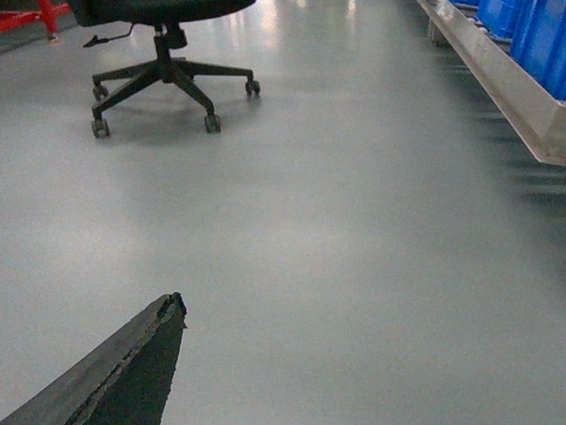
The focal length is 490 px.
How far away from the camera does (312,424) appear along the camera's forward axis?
0.715 meters

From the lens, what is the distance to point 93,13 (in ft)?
4.983

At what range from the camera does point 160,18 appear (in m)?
1.453

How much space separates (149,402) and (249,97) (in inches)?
75.08

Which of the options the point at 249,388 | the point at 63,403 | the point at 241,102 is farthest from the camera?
the point at 241,102

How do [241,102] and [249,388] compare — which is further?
[241,102]

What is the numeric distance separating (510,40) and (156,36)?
1.205 metres

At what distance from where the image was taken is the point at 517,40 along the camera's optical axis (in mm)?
992

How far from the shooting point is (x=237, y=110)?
5.963ft

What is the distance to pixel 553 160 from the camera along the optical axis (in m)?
0.804

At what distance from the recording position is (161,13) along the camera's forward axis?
1436 mm

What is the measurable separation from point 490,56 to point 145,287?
90.5cm

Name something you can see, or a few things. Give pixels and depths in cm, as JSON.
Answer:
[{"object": "steel shelf", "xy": [542, 116], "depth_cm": 78.0}]

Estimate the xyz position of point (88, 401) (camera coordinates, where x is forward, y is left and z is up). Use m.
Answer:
(0.076, 0.029, -0.028)

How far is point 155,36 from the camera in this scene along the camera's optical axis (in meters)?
1.766

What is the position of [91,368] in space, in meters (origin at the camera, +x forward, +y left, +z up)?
(0.082, 0.031, -0.025)

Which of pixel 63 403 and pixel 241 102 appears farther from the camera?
pixel 241 102

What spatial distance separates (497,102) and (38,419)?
3.593ft
